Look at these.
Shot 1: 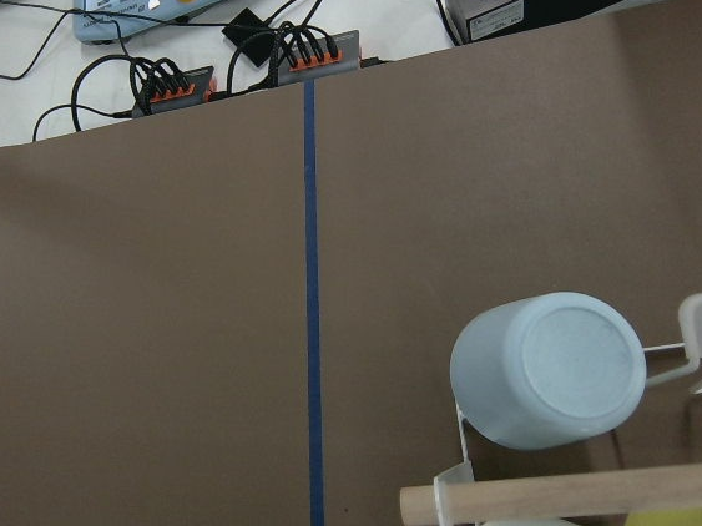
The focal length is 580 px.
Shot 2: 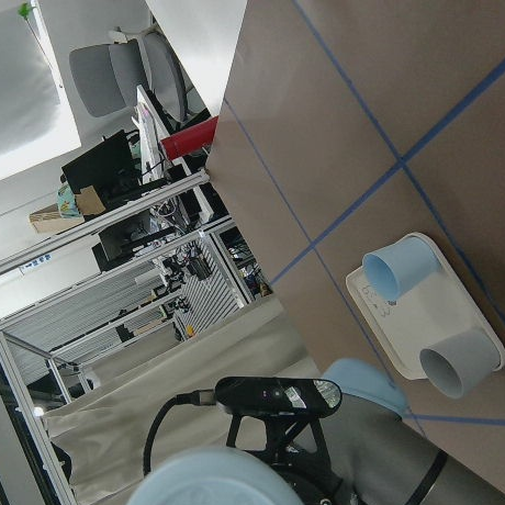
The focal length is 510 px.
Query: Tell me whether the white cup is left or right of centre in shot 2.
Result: right
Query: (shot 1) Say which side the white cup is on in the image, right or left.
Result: right
